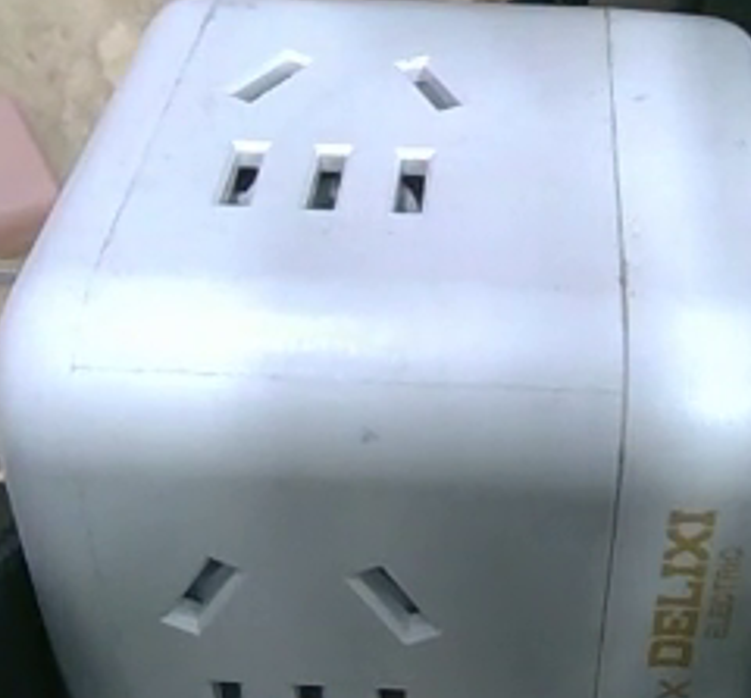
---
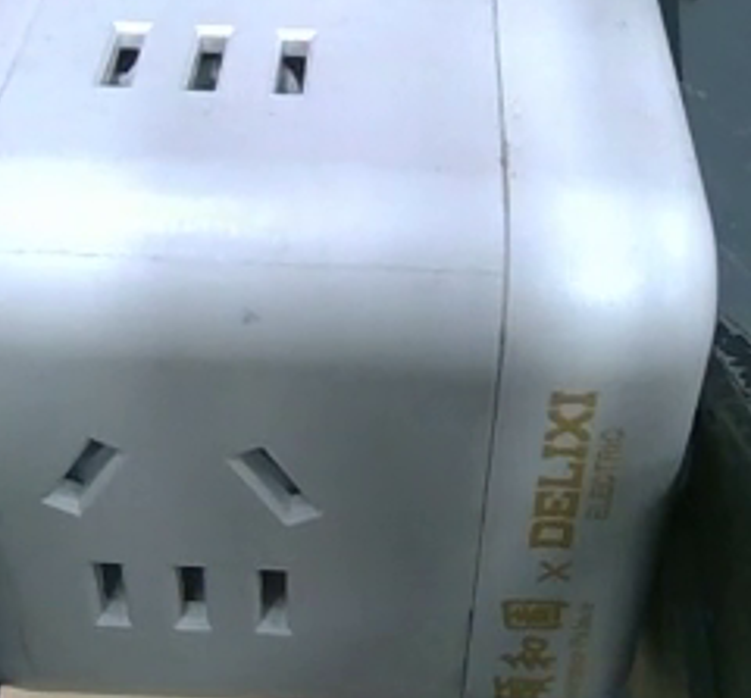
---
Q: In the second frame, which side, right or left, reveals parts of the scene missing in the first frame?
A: right
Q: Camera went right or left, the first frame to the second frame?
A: right
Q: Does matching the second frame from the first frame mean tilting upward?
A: no
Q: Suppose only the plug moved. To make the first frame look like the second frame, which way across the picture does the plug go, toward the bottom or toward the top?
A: toward the top
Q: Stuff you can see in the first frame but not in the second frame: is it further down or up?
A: up
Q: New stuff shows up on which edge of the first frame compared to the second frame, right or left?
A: left
